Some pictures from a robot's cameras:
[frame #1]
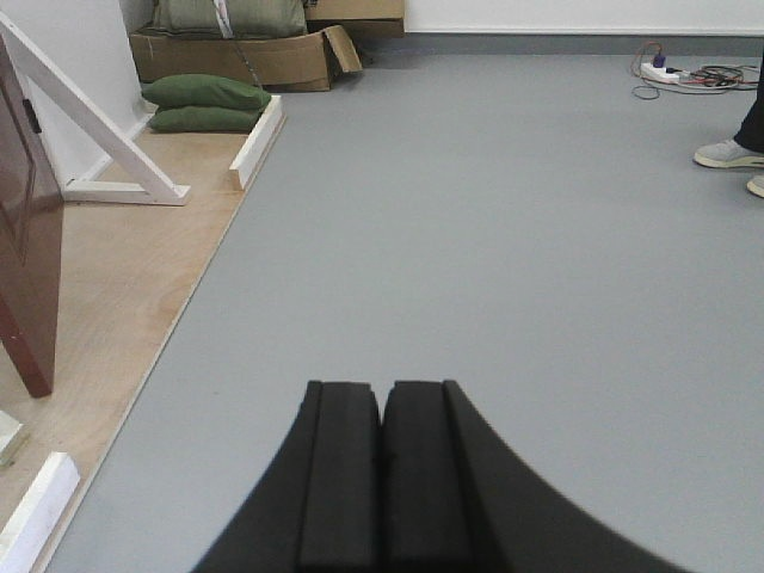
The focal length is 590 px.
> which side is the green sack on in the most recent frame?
left
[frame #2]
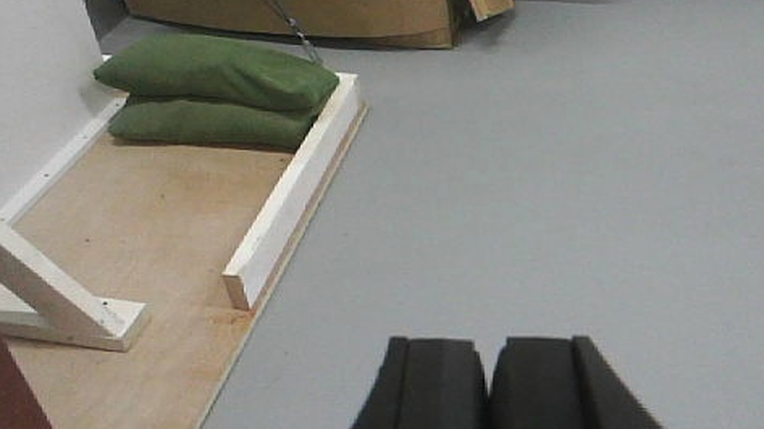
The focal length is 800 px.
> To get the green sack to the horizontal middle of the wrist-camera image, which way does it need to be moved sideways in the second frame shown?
right
